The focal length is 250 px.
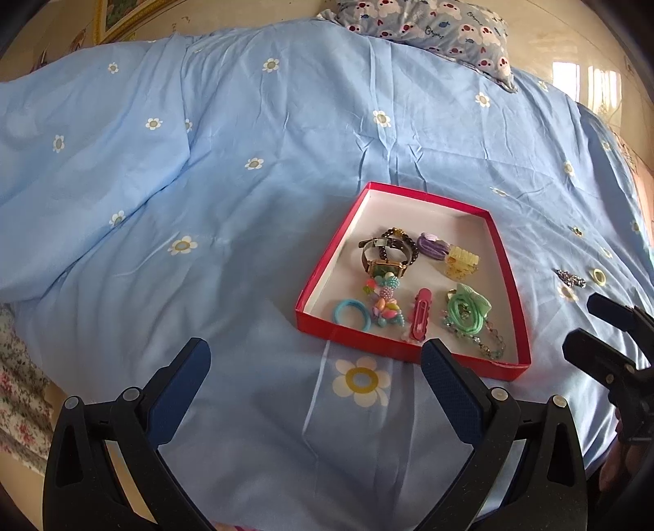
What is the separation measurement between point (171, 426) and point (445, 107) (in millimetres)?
740

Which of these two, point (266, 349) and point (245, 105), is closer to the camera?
point (266, 349)

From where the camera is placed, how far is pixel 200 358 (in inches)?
3.66

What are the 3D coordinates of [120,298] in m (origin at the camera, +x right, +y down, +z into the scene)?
(-0.268, 0.041, 0.271)

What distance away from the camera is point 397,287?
23.5cm

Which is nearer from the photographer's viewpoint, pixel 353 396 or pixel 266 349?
pixel 353 396

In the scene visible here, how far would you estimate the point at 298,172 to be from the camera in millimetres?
528

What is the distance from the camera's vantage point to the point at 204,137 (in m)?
0.603

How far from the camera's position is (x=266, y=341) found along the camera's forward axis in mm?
208

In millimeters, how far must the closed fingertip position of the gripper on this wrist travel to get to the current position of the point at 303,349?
77

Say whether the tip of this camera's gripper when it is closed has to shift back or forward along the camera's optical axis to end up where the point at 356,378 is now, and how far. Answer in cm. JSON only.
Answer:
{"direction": "forward", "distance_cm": 4.8}

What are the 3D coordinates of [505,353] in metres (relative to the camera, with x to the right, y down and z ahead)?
(0.176, 0.078, 0.175)

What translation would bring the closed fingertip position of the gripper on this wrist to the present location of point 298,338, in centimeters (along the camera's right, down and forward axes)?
(-1.4, 2.4, 7.8)

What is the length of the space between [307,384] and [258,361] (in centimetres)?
4.7

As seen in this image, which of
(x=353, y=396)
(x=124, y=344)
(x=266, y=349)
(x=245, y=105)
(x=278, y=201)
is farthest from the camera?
(x=245, y=105)

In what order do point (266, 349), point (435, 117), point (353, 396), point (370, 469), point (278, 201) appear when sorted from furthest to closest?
1. point (435, 117)
2. point (278, 201)
3. point (266, 349)
4. point (353, 396)
5. point (370, 469)

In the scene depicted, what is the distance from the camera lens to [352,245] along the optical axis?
30.6 cm

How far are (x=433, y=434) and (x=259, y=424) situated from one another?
0.133 meters

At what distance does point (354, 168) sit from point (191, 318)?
0.447 m

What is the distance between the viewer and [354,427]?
153mm

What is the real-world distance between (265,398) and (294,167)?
0.490 metres

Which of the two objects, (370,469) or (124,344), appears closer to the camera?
(370,469)

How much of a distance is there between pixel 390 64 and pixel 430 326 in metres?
0.640

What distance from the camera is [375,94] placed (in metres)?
0.496

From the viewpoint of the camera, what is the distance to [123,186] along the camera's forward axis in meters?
0.430

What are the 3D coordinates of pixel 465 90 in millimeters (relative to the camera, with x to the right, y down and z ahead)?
(402, -478, 455)

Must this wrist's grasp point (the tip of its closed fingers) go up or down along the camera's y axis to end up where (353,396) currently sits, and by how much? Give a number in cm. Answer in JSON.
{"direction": "down", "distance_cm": 6.0}
